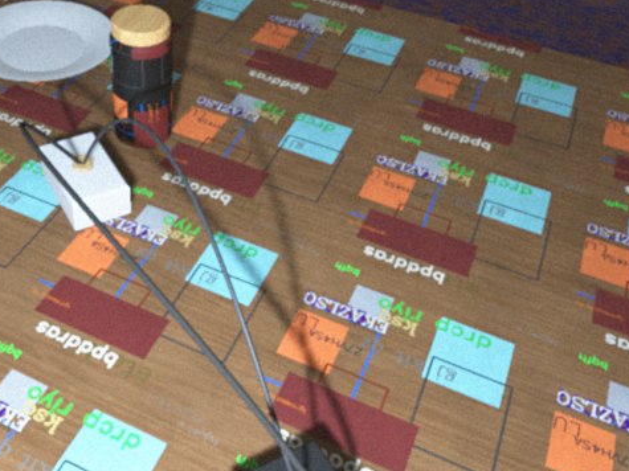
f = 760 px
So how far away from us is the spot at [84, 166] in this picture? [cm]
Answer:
72 cm
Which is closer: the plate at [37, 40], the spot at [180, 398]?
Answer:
the spot at [180, 398]
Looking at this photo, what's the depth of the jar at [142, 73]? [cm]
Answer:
74 cm
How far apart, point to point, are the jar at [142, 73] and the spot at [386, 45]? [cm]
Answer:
40 cm
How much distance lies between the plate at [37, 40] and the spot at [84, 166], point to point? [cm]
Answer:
31 cm
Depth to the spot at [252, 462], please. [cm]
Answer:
58 cm
